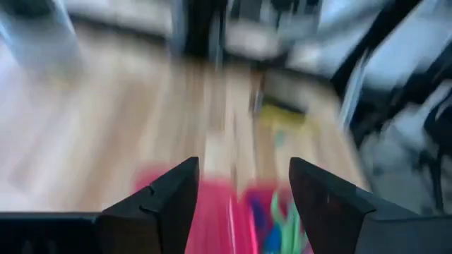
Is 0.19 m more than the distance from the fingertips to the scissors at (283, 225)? no
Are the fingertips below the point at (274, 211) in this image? no
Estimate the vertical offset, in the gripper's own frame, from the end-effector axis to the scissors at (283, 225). down: 0.202 m
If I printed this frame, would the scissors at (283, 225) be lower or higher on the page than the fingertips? lower
